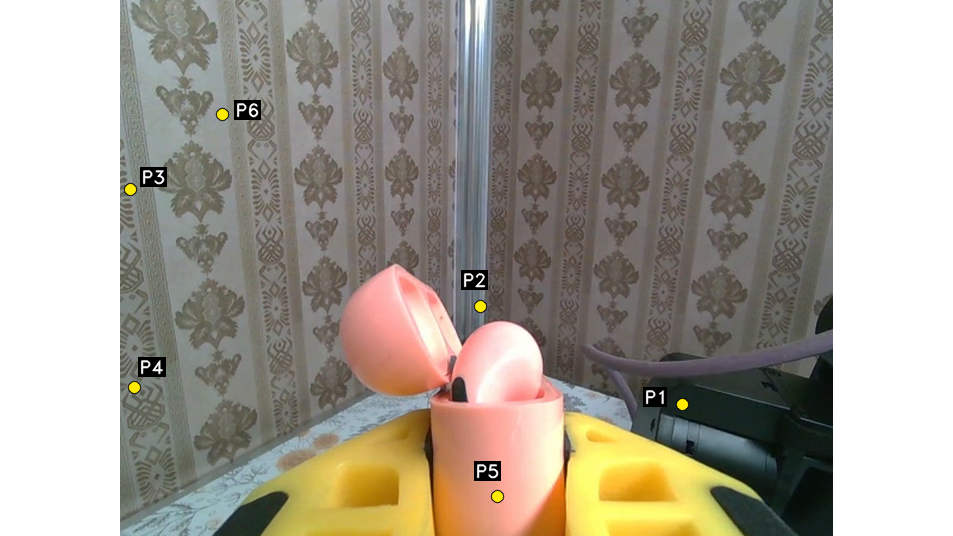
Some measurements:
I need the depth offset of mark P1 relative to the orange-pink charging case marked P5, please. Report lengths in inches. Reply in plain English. Measured from the camera, mark P1 sits behind the orange-pink charging case marked P5 by 5.4 inches.
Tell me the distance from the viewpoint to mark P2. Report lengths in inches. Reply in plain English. In this image, the depth of mark P2 is roughly 32.7 inches.
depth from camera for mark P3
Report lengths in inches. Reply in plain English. Mark P3 is at a depth of 16.2 inches.
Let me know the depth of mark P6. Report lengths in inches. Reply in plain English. The camera sees mark P6 at a depth of 18.2 inches.
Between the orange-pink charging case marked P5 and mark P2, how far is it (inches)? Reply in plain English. Measured in 3D, the distance from mark P2 to the orange-pink charging case marked P5 is 30.2 inches.
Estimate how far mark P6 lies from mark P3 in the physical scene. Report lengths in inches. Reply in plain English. Measured in 3D, the distance from mark P3 to mark P6 is 4.4 inches.
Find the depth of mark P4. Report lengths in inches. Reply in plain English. Seen from the camera, mark P4 lies at a depth of 17.2 inches.
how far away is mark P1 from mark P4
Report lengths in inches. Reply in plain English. The distance of mark P4 from mark P1 is about 18.7 inches.
